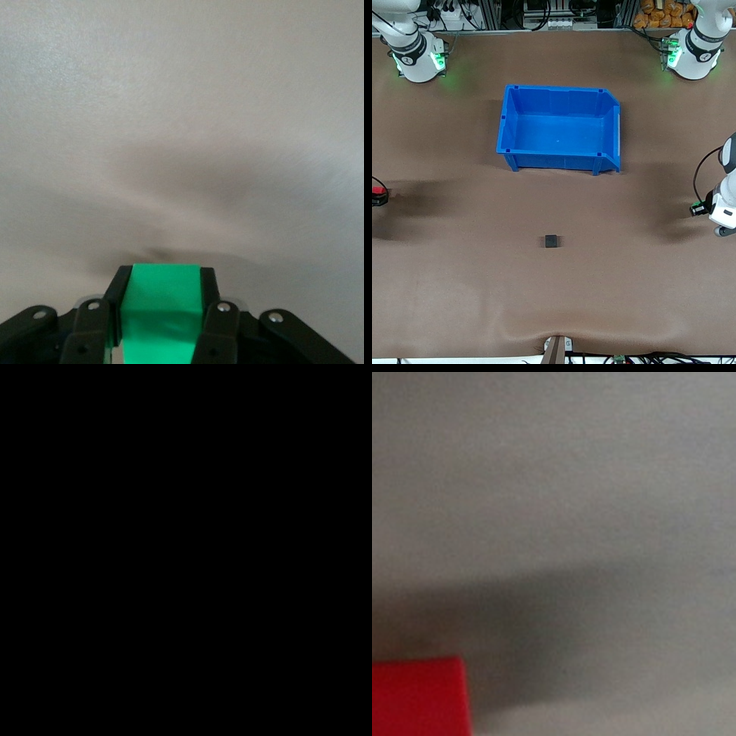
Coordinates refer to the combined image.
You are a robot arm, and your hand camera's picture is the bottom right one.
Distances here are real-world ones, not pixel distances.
Query: Point (668,527) is how far from point (407,597)?
Result: Roughly 59mm in a straight line.
Query: How far from the camera would you say point (407,597) is?
Result: Roughly 151mm.
Query: How much distance separates the camera from point (668,527)?
Result: Close to 152mm.
